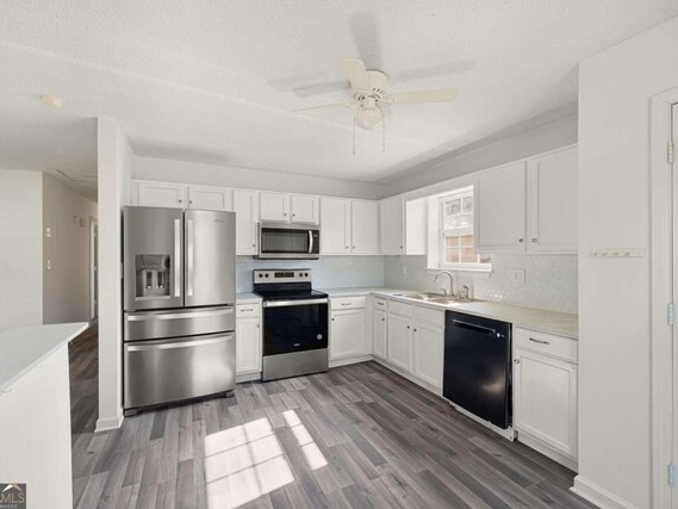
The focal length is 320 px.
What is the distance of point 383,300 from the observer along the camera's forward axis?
12.6 ft

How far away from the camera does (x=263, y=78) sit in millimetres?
1981

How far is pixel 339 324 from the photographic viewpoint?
3.83 m

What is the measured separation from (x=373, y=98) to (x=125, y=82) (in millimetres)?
1615

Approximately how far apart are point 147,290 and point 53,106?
1537 millimetres

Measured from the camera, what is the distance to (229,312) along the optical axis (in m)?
3.08

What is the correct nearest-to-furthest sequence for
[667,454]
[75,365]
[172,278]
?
[667,454], [172,278], [75,365]

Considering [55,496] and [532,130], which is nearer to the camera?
[55,496]

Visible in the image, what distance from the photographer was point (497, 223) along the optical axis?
280cm

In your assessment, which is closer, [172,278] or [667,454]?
[667,454]

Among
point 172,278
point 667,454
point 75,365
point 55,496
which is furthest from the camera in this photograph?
point 75,365

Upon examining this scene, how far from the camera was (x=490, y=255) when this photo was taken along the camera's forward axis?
329 centimetres

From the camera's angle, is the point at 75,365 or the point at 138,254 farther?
the point at 75,365

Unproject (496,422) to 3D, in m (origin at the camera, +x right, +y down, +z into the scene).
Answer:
(1.17, 1.25, 2.38)

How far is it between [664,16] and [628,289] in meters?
1.31

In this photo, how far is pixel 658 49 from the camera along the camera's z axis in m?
1.58

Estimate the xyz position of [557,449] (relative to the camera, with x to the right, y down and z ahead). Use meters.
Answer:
(1.41, 1.27, 2.08)

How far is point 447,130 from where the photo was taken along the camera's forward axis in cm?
292

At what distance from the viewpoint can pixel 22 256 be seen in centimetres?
424

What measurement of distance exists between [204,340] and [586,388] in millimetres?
2914

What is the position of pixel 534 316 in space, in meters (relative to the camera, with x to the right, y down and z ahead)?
(1.50, 0.48, 2.46)

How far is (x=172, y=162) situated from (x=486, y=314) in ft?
12.2

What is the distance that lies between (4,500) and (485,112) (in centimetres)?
326
